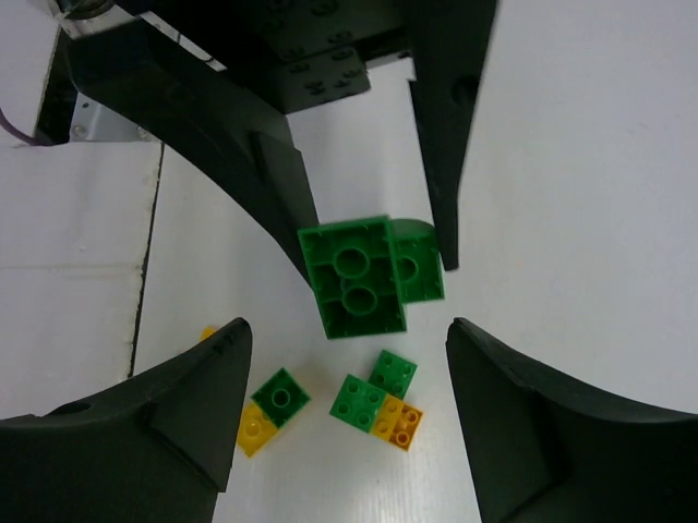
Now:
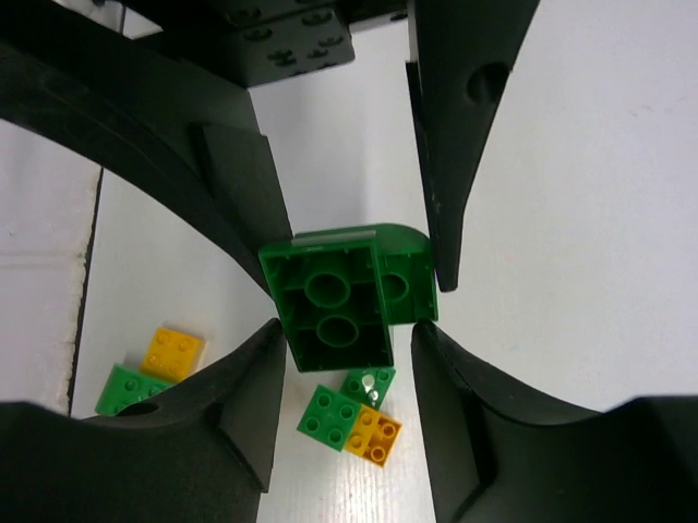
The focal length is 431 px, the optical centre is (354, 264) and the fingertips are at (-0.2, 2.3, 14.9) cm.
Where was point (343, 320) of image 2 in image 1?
[364, 290]
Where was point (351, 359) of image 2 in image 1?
[371, 324]
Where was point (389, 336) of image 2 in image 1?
[403, 310]
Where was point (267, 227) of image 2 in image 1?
[302, 218]
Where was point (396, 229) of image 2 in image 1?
[407, 222]
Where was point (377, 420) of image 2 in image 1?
[402, 407]
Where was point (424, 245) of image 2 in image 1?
[430, 231]
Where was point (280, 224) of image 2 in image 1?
[311, 218]
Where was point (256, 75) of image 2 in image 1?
[294, 103]
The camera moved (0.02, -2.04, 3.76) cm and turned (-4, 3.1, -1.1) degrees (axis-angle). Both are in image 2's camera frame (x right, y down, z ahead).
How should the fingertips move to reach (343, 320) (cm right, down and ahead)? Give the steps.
Match in image 1: (364, 290)
Lens distortion: small
With the camera's turn undone = (364, 290) rotated by (4, -3.1, 1.1) degrees = (340, 260)
Shift in y = 260 - 320 = -60 px
Pixels from centre = 260 - 264 = -4 px
Depth = (focal length * move down - pixels from centre * move ahead) / shift = (431 * (-2.04) - (-4) * 3.76) / (-60) = (-879.24 - (-15.04)) / (-60) = -864.2 / (-60) = 14.4 cm
Right of the camera = (x - centre x) * depth / focal length = (343 - 354) * 14.4 / 431 = -0.4 cm
Down from the camera = (y - centre y) * depth / focal length = (320 - 264) * 14.4 / 431 = 1.9 cm
Offset = (right, down, depth) - fingertips = (-0.4, 1.9, 14.4) - (-0.2, 2.3, 14.9) = (-0.2, -0.4, -0.5) cm
Between the fingers? yes
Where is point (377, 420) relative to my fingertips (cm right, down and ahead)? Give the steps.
Match in image 1: (402, 407)
Lens distortion: small
With the camera's turn undone = (402, 407) rotated by (4, -3.1, 1.1) degrees = (375, 374)
Shift in y = 374 - 420 = -46 px
Pixels from centre = 374 - 264 = 110 px
Depth = (focal length * move down - pixels from centre * move ahead) / shift = (431 * (-2.04) - 110 * 3.76) / (-46) = (-879.24 - 413.6) / (-46) = -1292.84 / (-46) = 28.1 cm
Right of the camera = (x - centre x) * depth / focal length = (377 - 354) * 28.1 / 431 = 1.5 cm
Down from the camera = (y - centre y) * depth / focal length = (420 - 264) * 28.1 / 431 = 10.2 cm
Offset = (right, down, depth) - fingertips = (1.5, 10.2, 28.1) - (-0.2, 2.3, 14.9) = (1.7, 7.9, 13.2) cm
Between the fingers? no
